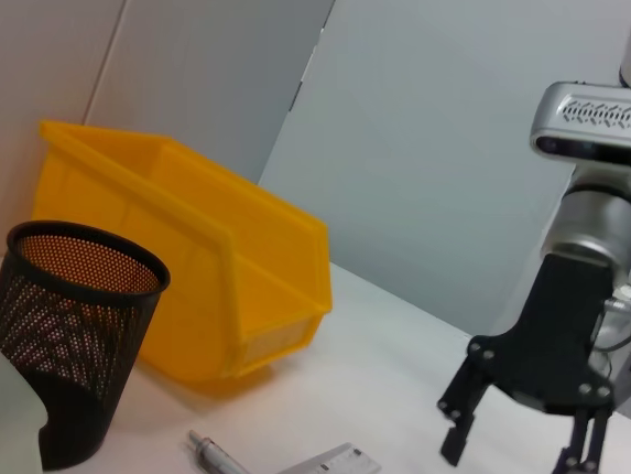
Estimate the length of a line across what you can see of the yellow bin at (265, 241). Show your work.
True size ≈ 23.8 cm
Edges: (39, 184), (312, 336)
Size in the image = sqrt((312 - 39)^2 + (336 - 184)^2) = 312 px
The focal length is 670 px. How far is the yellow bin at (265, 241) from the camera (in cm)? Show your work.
Depth = focal length * true size / size in the image = 670 * 23.8 / 312 = 51.1 cm
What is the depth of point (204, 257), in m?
0.44
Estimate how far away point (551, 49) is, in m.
0.89
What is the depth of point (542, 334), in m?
0.42
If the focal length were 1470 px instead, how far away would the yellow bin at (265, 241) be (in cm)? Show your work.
Depth = focal length * true size / size in the image = 1470 * 23.8 / 312 = 112.1 cm
